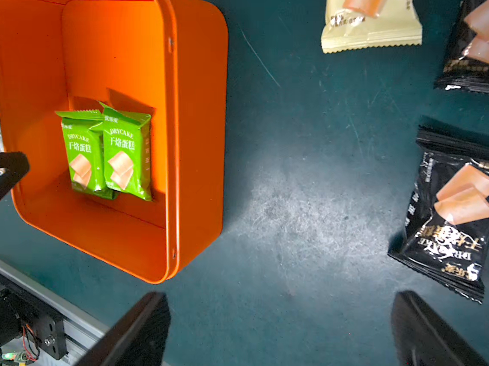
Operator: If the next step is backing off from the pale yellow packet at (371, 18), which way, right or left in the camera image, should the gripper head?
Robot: left
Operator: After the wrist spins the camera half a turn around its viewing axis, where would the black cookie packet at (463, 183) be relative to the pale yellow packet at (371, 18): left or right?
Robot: left
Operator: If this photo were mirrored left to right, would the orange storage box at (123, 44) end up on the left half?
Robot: no
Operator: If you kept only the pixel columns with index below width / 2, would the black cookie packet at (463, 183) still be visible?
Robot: no
